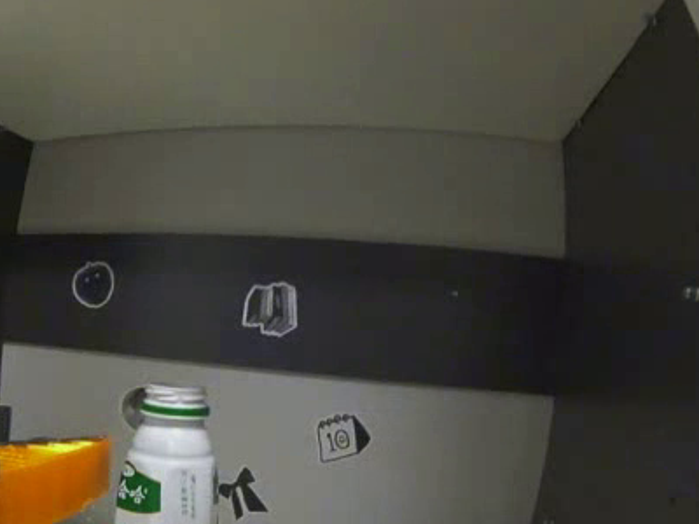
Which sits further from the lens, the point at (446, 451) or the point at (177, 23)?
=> The point at (446, 451)
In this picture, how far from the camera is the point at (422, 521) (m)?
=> Approx. 0.382 m
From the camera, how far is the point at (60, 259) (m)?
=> Approx. 0.442 m
